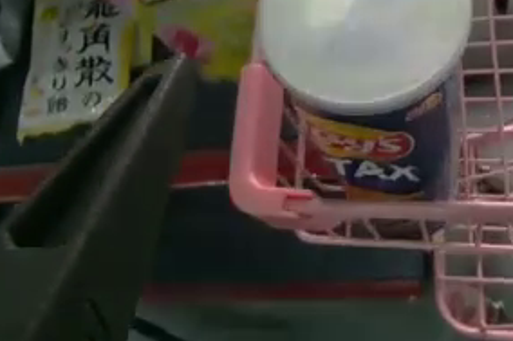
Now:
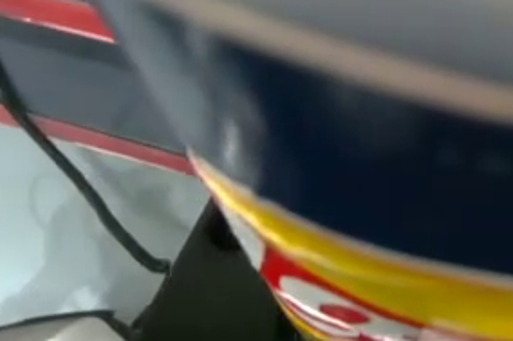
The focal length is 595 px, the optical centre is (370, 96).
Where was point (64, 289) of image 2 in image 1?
out of view
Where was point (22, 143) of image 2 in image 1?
hidden
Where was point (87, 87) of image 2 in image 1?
hidden
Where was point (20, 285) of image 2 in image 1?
out of view
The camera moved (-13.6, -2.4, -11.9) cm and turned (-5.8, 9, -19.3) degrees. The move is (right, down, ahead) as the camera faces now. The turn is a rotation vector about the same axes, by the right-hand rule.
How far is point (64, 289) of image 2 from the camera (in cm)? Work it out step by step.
Same point in image 1: out of view, so can't triangulate
Depth by eye ≈ 102.6 cm
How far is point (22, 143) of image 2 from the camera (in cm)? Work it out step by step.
Same point in image 1: hidden, so can't triangulate
Depth by eye ≈ 110.1 cm
